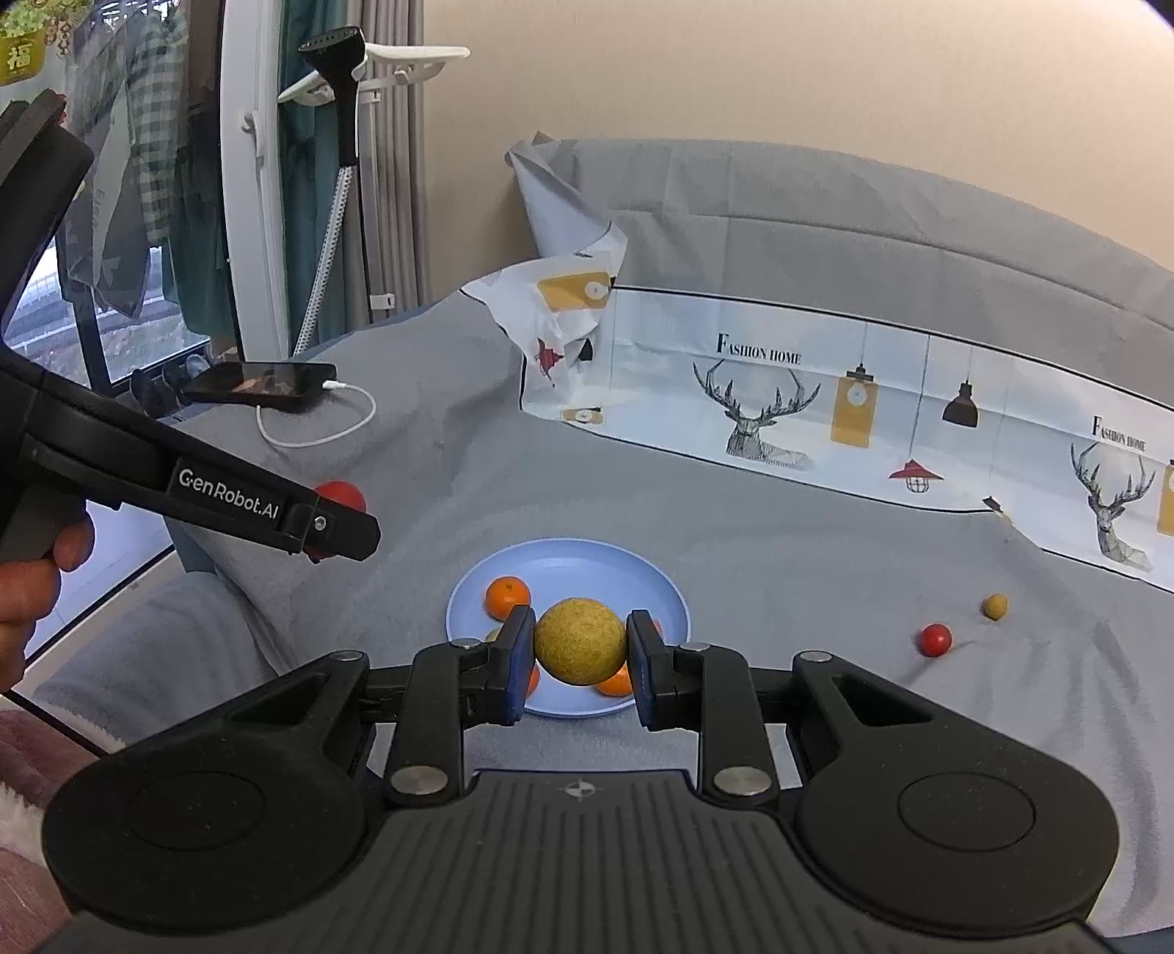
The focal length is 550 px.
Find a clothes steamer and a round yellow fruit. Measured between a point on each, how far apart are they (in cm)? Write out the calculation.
Clothes steamer: pixel (346, 108), depth ≈ 67.9 cm
Round yellow fruit: pixel (580, 641), depth ≈ 12.2 cm
Offset across the image ≈ 77.3 cm
Depth offset = 67.9 − 12.2 = 55.7 cm
Straight-line distance = √(offset across the image² + depth offset²) = √(77.3² + 55.7²) = 95.3 cm
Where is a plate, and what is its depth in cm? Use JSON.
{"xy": [580, 562], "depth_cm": 50.3}
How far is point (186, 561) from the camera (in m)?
0.422
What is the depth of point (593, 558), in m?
0.502
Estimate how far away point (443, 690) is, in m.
0.080
